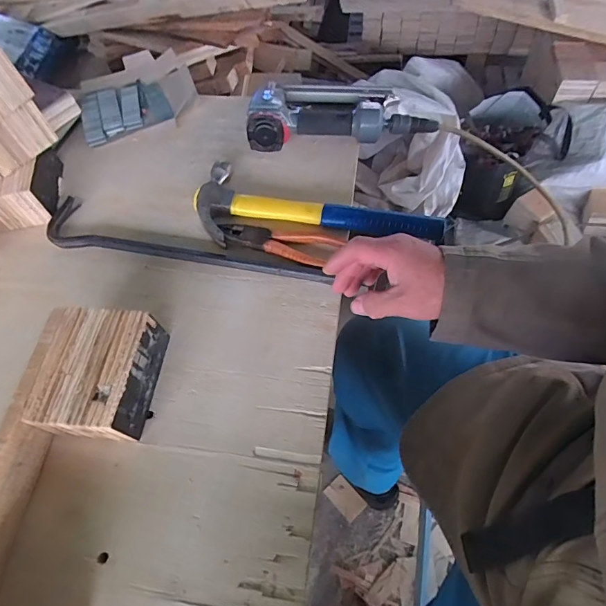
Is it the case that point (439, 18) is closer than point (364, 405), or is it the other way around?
point (364, 405)

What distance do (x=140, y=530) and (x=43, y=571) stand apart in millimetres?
85

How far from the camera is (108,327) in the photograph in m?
0.421

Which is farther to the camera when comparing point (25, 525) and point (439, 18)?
point (439, 18)

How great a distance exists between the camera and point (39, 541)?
0.382 meters

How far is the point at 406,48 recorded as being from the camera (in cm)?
160.0

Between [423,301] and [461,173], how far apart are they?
780mm

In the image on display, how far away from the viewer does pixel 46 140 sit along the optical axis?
0.564m

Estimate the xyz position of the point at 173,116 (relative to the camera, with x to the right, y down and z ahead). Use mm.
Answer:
(-208, -301, 664)

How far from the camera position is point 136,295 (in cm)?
51.3

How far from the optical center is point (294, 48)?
1.270 meters

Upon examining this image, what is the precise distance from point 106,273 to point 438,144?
0.821 metres

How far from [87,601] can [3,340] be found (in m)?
0.307

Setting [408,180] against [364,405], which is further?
[408,180]

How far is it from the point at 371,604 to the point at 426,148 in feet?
3.401

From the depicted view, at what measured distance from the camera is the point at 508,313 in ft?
1.204

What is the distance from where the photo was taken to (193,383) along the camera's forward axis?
453mm

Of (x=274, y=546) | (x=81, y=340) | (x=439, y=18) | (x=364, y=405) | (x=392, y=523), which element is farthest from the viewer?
(x=439, y=18)

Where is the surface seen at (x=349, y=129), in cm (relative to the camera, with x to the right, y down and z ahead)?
(7.0, -25.9, 60.7)

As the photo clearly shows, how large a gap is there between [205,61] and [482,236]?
0.857 m

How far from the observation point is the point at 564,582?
0.277m

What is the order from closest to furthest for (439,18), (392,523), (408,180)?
(392,523)
(408,180)
(439,18)

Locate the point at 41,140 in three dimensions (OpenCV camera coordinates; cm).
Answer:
(-35.1, -21.9, 55.7)
